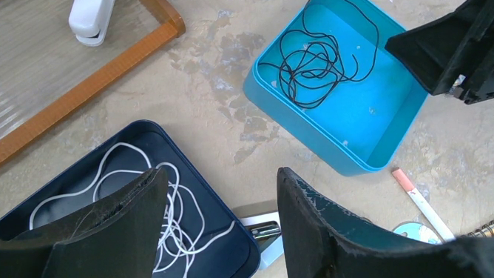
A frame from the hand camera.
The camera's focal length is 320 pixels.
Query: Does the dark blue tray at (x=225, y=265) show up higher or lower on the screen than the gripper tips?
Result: lower
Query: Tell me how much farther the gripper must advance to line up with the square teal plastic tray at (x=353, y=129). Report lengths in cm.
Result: 18.6
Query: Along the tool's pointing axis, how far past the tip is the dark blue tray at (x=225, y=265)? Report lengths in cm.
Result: 3.2
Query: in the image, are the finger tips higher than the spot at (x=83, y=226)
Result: yes
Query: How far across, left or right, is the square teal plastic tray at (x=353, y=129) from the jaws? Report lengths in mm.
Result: right by 157
